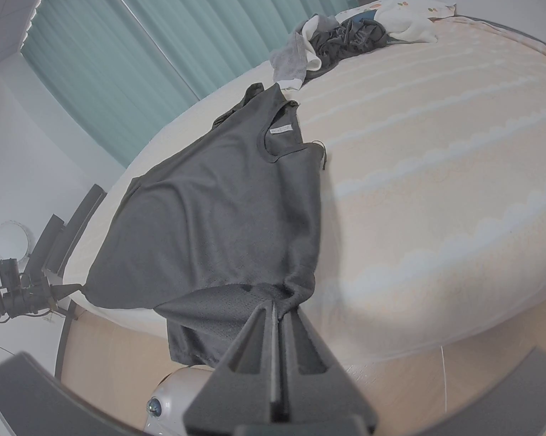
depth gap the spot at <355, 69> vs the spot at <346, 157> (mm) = 121
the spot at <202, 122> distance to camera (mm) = 597
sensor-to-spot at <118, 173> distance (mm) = 2097
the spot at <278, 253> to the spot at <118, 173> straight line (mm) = 3017
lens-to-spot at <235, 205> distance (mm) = 194
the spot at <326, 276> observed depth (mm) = 122
